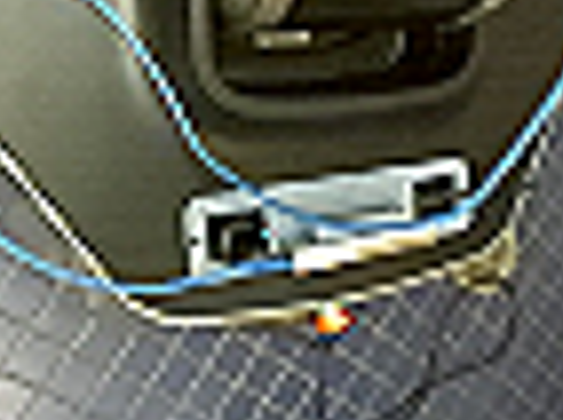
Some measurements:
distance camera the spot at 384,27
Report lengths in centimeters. 41.7 cm
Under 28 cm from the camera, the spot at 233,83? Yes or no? no
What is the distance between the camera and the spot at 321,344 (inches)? 34.9 in
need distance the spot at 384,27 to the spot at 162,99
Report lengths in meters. 0.137 m
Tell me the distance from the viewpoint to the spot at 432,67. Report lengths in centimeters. 49.1 cm
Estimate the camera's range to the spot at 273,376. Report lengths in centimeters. 87.0 cm
